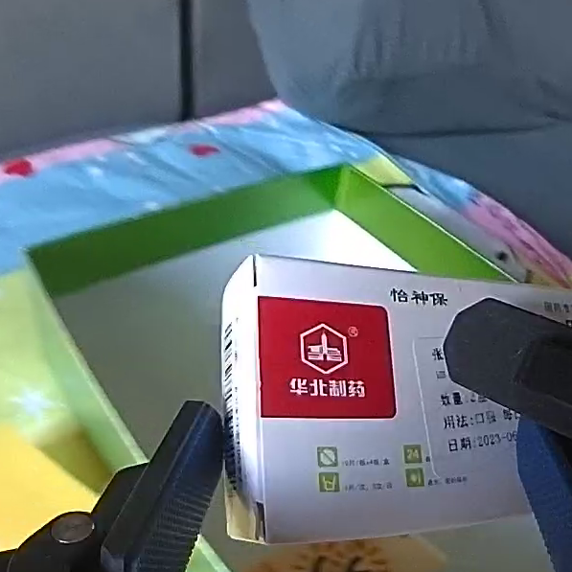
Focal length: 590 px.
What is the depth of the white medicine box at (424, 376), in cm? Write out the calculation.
Actual size: about 5.1 cm
Edge pixels: (406, 535), (436, 275)
Apparent size = sqrt((436 - 406)^2 + (535 - 275)^2) = 262 px
Depth = focal length * actual size / apparent size = 590 * 5.1 / 262 = 11.5 cm
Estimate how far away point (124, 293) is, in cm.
26.6
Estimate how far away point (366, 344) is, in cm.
10.9
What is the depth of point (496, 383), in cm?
9.6
